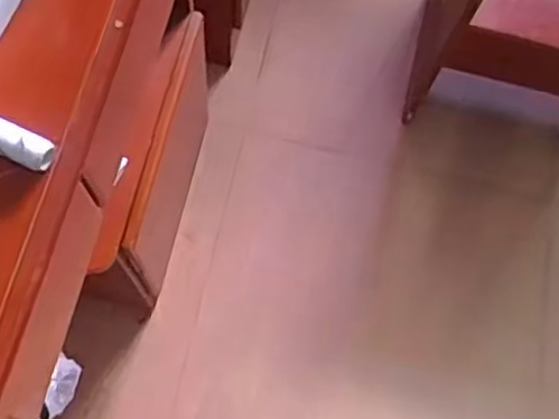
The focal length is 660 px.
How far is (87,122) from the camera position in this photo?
0.428m

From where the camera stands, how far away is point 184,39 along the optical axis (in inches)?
32.54

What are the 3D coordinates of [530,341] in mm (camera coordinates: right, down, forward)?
(438, 227, 1220)

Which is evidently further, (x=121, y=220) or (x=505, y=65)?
(x=505, y=65)

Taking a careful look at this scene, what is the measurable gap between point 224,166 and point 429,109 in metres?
0.571

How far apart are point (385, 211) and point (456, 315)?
0.237 metres

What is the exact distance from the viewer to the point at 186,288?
1.193 m

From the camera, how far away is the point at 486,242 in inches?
51.00

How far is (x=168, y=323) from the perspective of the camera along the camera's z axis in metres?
1.179

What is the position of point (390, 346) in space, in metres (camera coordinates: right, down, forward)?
(0.206, 0.255, 1.288)

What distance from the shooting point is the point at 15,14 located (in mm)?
439

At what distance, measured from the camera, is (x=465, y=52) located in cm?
144.3

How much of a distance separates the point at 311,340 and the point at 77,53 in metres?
0.855

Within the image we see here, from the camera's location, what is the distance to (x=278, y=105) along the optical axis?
123.9 cm

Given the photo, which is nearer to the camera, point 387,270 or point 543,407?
point 543,407

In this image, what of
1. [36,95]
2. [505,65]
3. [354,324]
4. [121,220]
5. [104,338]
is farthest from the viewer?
[505,65]

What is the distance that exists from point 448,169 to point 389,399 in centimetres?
54.1

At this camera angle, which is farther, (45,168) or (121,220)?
(121,220)

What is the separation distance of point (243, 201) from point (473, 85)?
0.601 metres

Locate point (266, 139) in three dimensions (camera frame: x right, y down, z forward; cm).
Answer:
(-2.6, -13.3, 123.1)

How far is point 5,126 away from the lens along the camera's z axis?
0.394 meters

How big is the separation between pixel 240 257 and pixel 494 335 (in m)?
0.476

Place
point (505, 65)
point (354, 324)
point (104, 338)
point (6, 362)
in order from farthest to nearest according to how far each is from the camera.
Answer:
point (505, 65) > point (354, 324) > point (104, 338) > point (6, 362)
